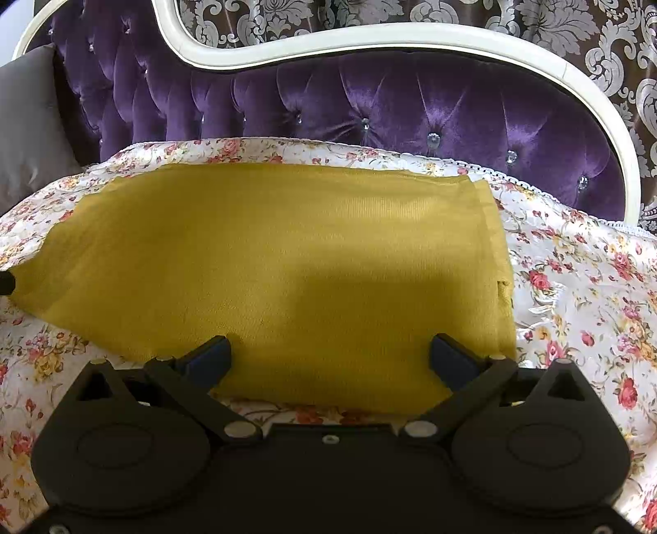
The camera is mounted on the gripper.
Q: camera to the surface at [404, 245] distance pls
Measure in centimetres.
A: 19.6 centimetres
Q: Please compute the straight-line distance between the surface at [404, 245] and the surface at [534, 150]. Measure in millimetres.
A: 232 millimetres
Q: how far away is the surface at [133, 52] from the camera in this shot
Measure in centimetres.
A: 39.6 centimetres
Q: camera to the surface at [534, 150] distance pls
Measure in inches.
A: 10.8 inches
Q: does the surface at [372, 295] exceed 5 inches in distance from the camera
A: Yep
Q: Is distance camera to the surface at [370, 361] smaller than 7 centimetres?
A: Nope
